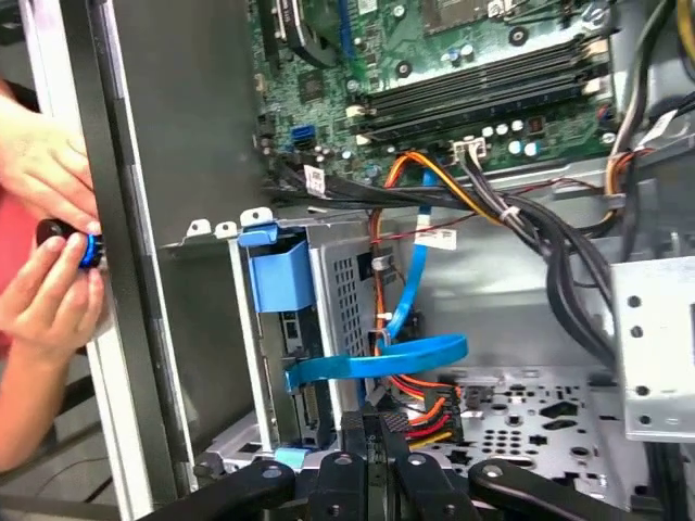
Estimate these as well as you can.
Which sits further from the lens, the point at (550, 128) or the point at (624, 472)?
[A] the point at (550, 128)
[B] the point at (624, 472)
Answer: A
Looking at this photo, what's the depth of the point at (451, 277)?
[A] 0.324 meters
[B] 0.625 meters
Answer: A
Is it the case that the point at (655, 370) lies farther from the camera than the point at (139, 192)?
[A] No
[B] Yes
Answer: A
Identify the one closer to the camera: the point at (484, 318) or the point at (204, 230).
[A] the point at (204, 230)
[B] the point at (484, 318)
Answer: A
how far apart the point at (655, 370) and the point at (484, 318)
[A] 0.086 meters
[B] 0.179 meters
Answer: B
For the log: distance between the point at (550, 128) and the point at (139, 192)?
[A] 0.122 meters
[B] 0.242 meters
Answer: B
